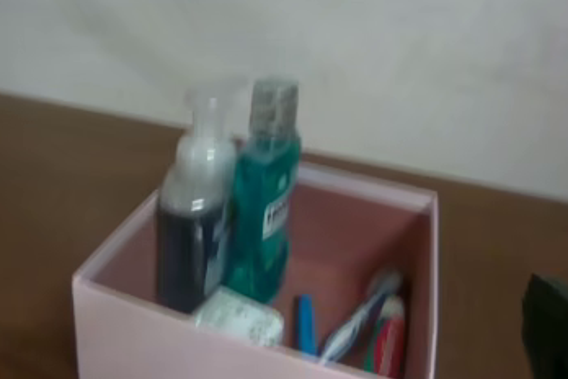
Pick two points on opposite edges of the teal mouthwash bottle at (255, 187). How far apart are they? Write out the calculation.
True size ≈ 4.1 cm
Edges: (234, 185), (291, 192)
Size in the image = √((291 − 234)² + (192 − 185)²) = 57 px
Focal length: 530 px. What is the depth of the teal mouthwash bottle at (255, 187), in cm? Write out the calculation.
Distance from the camera = focal length × true size / size in the image = 530 × 4.1 / 57 = 38.1 cm
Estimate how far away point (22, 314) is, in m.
0.386
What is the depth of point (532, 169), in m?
0.603
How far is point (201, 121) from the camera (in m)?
0.360
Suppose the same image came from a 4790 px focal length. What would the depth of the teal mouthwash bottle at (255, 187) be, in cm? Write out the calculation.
Distance from the camera = focal length × true size / size in the image = 4790 × 4.1 / 57 = 344.5 cm
